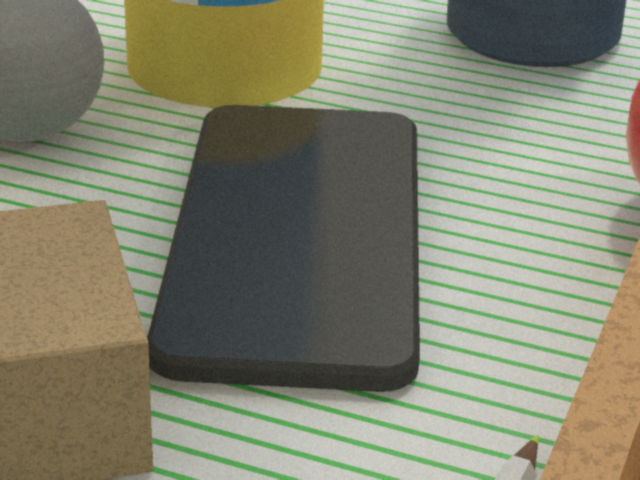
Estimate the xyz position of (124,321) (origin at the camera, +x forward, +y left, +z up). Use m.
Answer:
(0.354, 0.047, -0.020)

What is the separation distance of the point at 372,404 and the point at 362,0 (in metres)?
0.281

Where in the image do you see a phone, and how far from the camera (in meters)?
(294, 253), 0.444 meters

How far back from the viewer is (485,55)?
1.928 feet

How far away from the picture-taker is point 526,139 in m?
0.529

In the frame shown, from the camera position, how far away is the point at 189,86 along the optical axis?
0.542m

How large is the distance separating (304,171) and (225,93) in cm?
6.9

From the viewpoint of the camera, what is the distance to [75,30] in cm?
49.1

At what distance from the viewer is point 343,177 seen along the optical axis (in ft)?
1.591

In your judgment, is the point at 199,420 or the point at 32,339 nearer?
the point at 32,339

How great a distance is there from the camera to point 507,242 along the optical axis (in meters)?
0.469

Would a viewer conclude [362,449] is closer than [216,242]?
Yes

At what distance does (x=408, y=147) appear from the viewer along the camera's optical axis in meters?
0.504

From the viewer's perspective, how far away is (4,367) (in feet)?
1.120

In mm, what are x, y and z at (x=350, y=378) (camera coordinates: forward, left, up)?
(397, -8, -37)

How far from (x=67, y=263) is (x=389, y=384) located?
9.2 centimetres

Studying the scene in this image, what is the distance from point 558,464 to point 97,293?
14.4 centimetres
